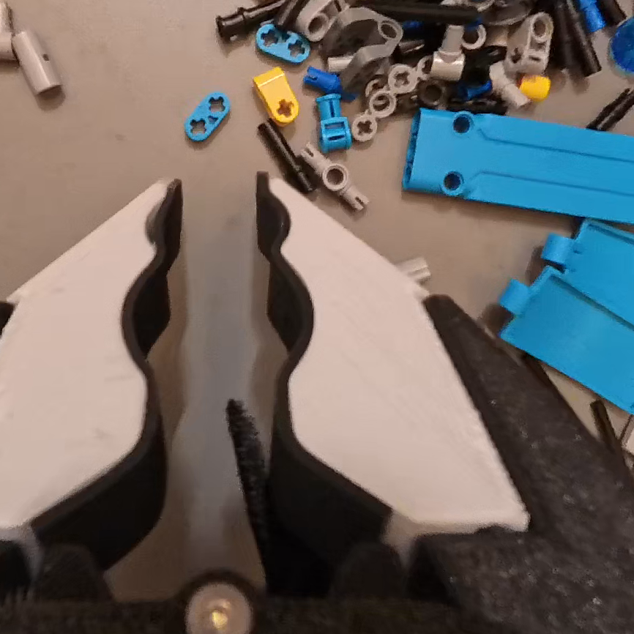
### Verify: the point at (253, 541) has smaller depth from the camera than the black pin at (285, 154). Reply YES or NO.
NO

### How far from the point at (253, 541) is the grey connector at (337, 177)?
Roughly 11.2 cm.

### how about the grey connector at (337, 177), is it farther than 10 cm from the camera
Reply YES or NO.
YES

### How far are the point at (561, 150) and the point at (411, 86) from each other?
Just about 4.6 cm.

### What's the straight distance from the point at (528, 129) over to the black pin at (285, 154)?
Roughly 6.8 cm.

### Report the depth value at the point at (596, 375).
The camera is 19.3 cm from the point at (596, 375).

